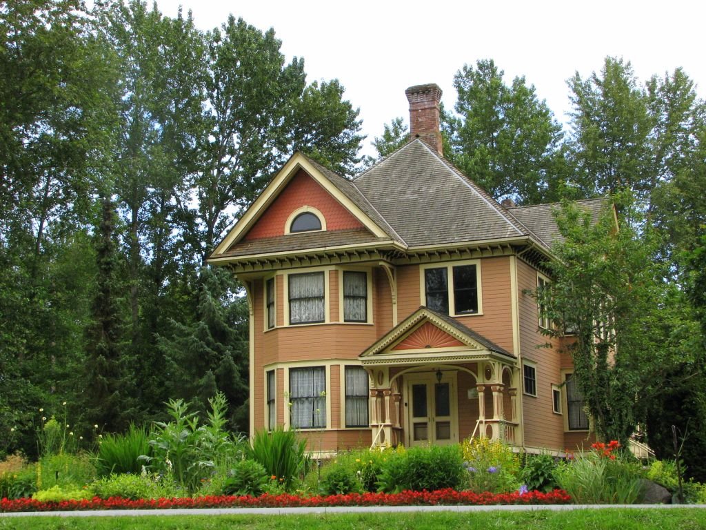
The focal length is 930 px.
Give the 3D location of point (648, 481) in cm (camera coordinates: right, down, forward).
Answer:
(477, 349, 1496)

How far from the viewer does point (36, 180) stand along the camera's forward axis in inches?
1382

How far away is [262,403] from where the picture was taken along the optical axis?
27719 millimetres

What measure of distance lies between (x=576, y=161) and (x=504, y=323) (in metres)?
24.8

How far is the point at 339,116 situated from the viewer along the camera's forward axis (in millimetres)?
47500

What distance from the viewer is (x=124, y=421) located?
36875mm

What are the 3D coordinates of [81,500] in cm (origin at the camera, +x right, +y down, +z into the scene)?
(-459, 397, 1564)

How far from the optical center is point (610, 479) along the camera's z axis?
14.5m

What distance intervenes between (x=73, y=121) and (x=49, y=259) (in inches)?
346

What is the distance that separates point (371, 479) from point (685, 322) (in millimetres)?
10532

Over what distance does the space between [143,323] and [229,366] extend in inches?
429

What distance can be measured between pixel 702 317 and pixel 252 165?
3339cm

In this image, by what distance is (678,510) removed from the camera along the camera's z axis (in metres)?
12.3

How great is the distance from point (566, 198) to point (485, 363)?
5.73 metres

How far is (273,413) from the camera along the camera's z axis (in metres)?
27.2

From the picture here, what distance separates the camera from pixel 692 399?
23.5 meters

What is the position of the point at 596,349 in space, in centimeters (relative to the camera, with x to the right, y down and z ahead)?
(654, 227, 2495)

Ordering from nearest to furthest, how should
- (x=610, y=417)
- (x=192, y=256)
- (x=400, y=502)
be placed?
(x=400, y=502) → (x=610, y=417) → (x=192, y=256)

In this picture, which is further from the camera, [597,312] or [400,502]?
[597,312]

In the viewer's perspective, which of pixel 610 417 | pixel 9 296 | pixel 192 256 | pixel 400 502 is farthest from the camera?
pixel 192 256

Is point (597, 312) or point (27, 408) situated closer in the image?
point (597, 312)

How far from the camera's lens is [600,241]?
2428cm
